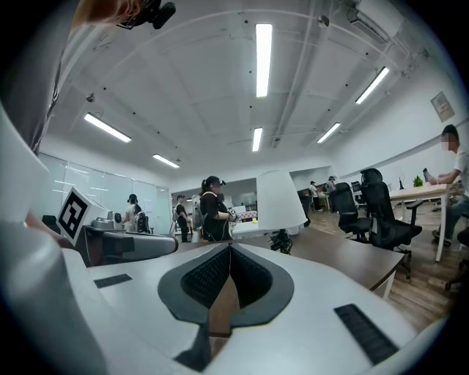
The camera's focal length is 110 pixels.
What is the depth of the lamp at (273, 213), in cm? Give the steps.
True size ≈ 12.8 cm
Edge pixels: (258, 219), (301, 204)
Size in the image = √((301 − 258)² + (219 − 204)²) = 46 px
Depth = focal length × true size ÷ size in the image = 110 × 12.8 ÷ 46 = 30.6 cm
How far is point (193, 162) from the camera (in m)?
4.65
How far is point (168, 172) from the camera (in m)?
4.71
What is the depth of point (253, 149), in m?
3.42
